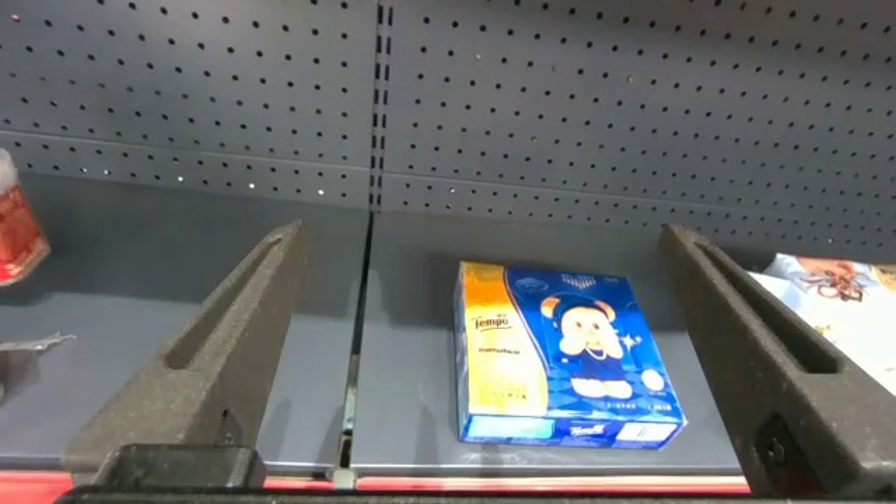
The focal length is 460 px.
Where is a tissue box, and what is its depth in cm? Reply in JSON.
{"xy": [564, 384], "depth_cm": 33.1}
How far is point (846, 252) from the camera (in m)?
0.595
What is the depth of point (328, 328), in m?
0.393
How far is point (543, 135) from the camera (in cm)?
46.7
